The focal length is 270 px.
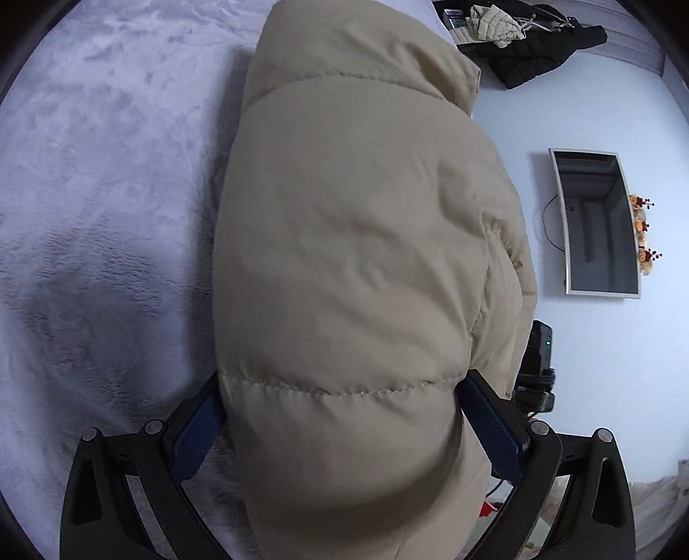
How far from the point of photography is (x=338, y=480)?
0.242 ft

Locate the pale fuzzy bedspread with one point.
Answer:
[99,181]

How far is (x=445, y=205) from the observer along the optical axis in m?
0.086

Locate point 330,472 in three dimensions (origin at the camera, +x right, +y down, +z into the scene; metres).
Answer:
(-0.005, 0.059, 0.074)

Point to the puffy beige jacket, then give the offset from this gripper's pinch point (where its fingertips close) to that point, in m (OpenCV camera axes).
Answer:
(358, 241), offset (0.004, -0.050, -0.054)

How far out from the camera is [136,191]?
7.7 cm

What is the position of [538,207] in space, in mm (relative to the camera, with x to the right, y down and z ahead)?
(945, -423, 1017)

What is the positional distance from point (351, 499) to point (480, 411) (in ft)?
0.188

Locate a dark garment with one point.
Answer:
(543, 48)

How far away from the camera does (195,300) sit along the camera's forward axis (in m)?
0.101

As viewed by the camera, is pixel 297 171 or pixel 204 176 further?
pixel 204 176

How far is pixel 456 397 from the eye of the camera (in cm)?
9.9

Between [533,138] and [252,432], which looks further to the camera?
[533,138]

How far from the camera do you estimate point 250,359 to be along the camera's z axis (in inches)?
3.15

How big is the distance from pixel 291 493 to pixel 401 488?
4.1cm

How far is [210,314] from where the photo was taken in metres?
0.108

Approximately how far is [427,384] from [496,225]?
0.070 metres

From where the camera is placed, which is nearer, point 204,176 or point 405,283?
point 405,283

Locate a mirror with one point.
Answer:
(599, 224)

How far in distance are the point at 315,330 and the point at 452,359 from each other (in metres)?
0.050

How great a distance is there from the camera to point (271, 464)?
7.9cm
